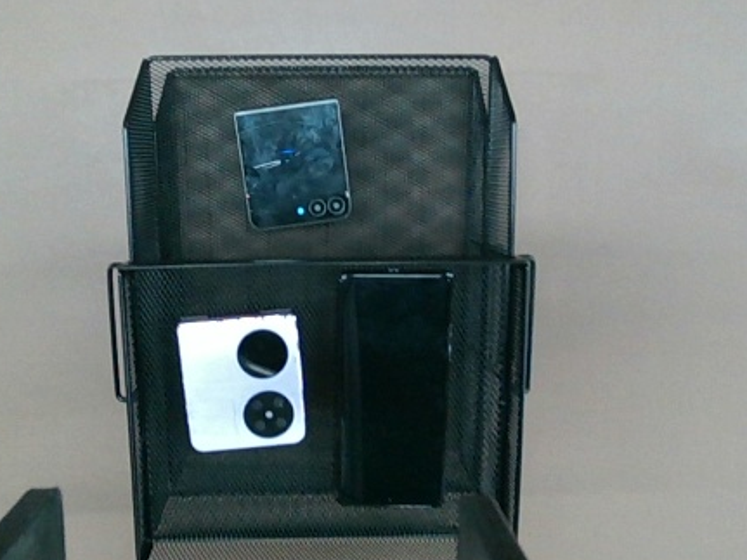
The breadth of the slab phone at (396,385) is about 6.6 centimeters.
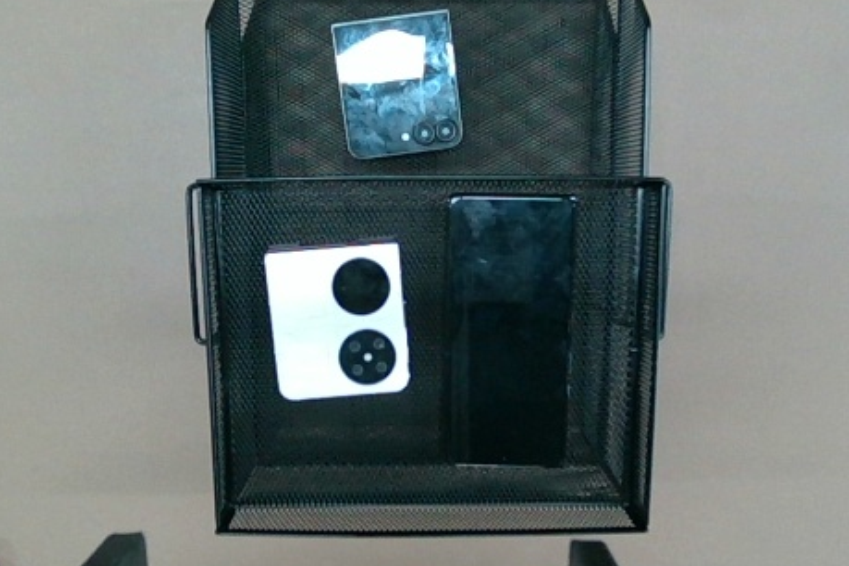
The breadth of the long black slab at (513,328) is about 6.7 centimeters.
